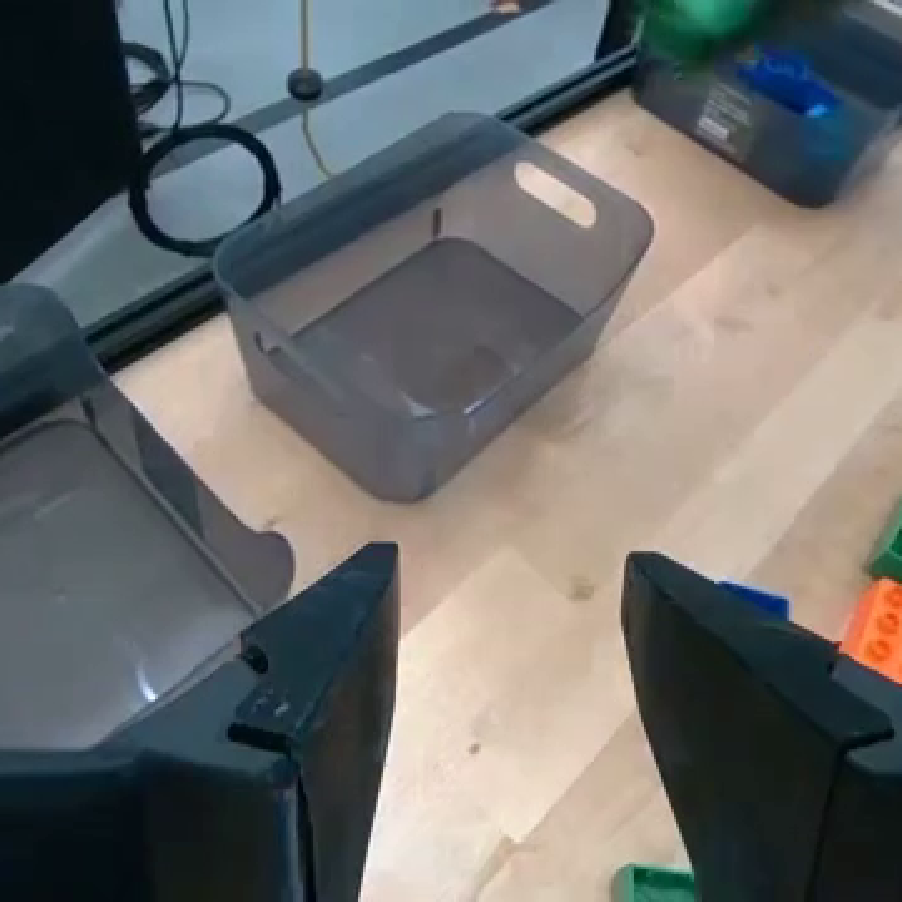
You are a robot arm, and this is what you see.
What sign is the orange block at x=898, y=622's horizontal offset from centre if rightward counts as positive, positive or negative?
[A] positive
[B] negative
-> [A]
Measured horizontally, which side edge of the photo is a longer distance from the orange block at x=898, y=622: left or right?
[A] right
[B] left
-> [B]
